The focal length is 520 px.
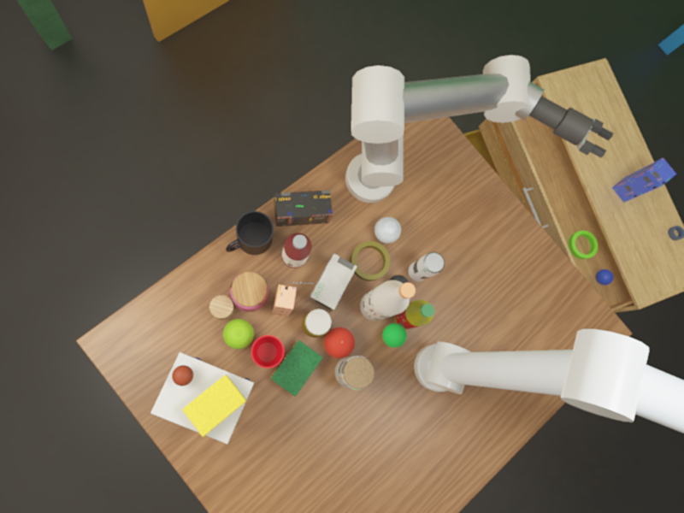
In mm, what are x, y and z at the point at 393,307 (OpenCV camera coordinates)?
(112, 110, 1120)

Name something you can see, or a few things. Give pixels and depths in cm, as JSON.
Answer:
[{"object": "mug", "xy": [253, 233], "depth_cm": 131.4}, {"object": "jar", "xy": [316, 323], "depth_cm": 120.1}, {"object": "box", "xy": [284, 300], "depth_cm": 111.1}, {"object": "cup", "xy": [268, 351], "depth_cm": 126.3}]

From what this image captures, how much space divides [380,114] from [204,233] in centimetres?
131.5

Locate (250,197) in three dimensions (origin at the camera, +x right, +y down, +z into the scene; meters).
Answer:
(-0.377, -0.243, 2.152)

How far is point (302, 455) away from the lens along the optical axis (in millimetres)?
1232

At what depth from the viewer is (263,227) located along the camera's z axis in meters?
1.32

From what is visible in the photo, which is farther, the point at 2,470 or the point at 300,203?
the point at 2,470

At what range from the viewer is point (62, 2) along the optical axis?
218.8 centimetres

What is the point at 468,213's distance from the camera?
4.679 feet

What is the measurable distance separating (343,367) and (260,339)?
0.20m

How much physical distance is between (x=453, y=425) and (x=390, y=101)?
0.81 metres

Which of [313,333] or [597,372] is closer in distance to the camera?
[597,372]

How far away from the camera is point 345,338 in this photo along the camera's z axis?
123.6 cm

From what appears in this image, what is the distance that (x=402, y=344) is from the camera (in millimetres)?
1278

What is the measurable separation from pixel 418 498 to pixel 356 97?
940 mm

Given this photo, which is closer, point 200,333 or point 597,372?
point 597,372

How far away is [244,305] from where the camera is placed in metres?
1.18

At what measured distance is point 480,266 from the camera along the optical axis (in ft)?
4.60
